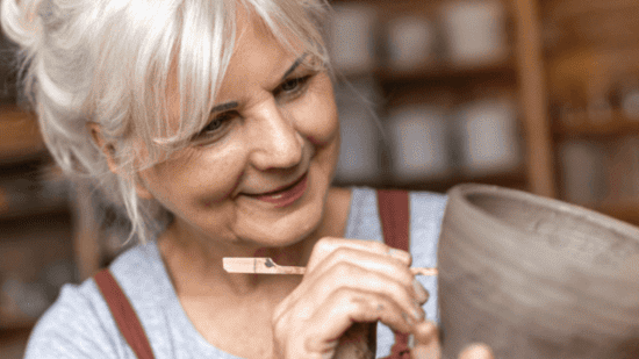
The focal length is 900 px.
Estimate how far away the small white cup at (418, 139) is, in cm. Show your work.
Endpoints: (418, 105), (418, 181)
True size ≈ 27.5 cm
Size in the image = 181 - 105 = 76 px
Depth = focal length · true size / size in the image = 900 · 27.5 / 76 = 325.7 cm
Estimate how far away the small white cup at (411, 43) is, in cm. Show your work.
Endpoints: (410, 15), (410, 71)
True size ≈ 20.9 cm
Size in the image = 71 - 15 = 56 px
Depth = focal length · true size / size in the image = 900 · 20.9 / 56 = 335.9 cm
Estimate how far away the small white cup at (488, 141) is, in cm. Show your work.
Endpoints: (488, 98), (488, 175)
True size ≈ 27.5 cm
Size in the image = 175 - 98 = 77 px
Depth = focal length · true size / size in the image = 900 · 27.5 / 77 = 321.4 cm
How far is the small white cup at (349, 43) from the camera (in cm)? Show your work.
Endpoints: (352, 3), (350, 74)
True size ≈ 25.8 cm
Size in the image = √((352 - 350)² + (74 - 3)²) = 71 px
Depth = focal length · true size / size in the image = 900 · 25.8 / 71 = 327.0 cm
